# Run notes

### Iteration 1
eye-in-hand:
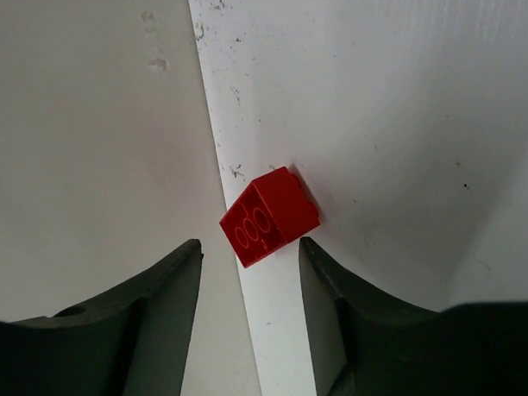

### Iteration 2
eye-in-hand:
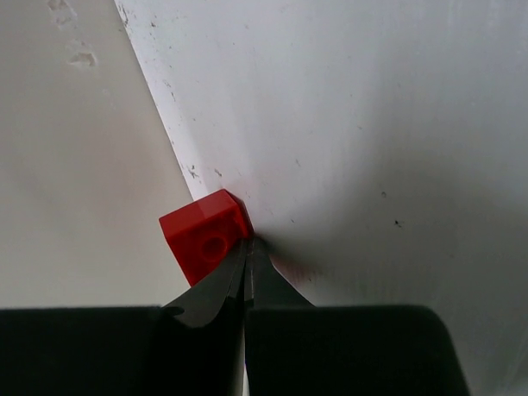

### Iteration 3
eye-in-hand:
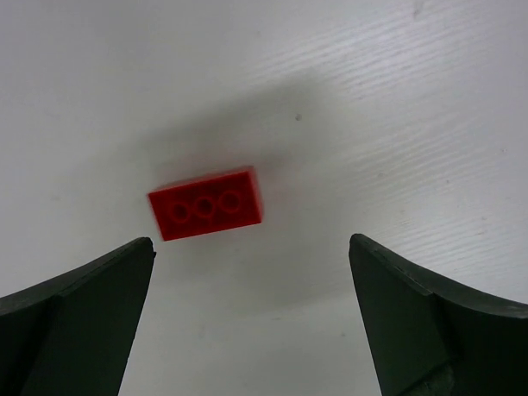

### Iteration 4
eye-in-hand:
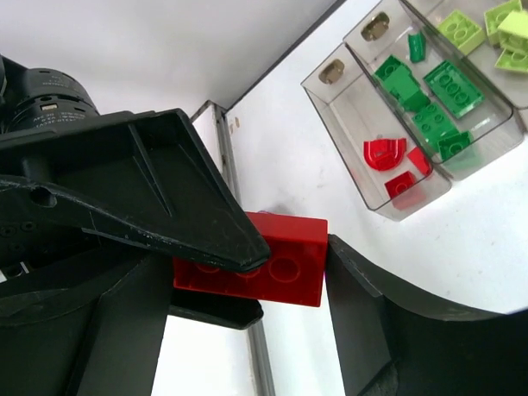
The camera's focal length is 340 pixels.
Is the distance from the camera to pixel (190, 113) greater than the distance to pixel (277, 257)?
Yes.
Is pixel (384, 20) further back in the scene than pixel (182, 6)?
No.
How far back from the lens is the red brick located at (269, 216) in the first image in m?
Approx. 0.153 meters.
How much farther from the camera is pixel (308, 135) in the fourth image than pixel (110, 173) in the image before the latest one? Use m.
0.309 meters.
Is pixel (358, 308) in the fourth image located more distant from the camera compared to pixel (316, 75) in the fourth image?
No.
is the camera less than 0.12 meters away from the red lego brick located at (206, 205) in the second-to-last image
No.
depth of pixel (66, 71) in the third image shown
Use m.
Approx. 0.216 meters.
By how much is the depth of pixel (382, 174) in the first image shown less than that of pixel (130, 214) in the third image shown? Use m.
0.119 meters.
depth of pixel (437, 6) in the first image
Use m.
Approx. 0.086 meters.
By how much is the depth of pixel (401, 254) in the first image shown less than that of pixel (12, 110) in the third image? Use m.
0.101 meters.
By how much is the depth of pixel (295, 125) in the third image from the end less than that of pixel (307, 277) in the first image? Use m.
0.035 meters.
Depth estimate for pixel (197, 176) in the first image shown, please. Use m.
Approx. 0.223 meters.
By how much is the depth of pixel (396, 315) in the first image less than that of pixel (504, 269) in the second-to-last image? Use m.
0.154 meters.
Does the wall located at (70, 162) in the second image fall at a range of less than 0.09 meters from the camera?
No.
